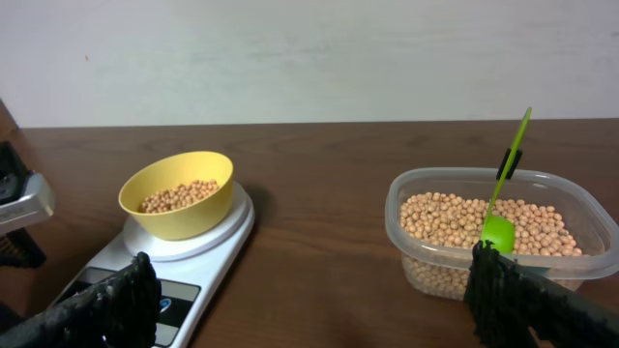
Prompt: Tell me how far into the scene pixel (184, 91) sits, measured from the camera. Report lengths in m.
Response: Approximately 0.674 m.

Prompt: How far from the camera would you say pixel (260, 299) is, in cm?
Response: Estimated at 29.2 cm.

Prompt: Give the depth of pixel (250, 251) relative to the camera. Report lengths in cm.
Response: Around 34.7 cm.

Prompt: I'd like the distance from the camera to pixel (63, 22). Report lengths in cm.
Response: Approximately 66.1 cm.

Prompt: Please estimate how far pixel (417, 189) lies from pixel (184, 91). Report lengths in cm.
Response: It comes to 55.7 cm.

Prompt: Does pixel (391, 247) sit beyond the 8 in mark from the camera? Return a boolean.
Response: true

